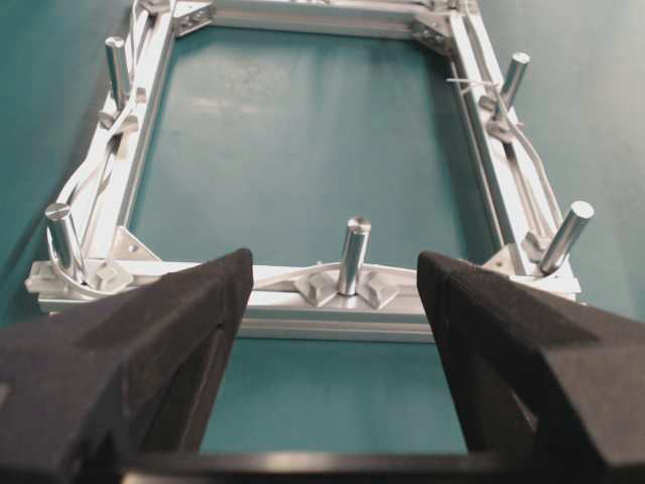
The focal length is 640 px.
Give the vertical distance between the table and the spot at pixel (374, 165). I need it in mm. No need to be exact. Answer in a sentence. Its height is 0 millimetres.
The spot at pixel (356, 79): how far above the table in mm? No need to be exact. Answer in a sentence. It's 0 millimetres up.
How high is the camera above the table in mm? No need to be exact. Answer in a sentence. The camera is at 319 millimetres.
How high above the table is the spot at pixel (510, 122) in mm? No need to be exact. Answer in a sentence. It's 41 millimetres up.
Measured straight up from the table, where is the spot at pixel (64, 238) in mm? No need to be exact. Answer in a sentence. Its height is 66 millimetres.
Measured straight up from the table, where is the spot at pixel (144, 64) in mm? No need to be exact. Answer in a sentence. It's 24 millimetres up.
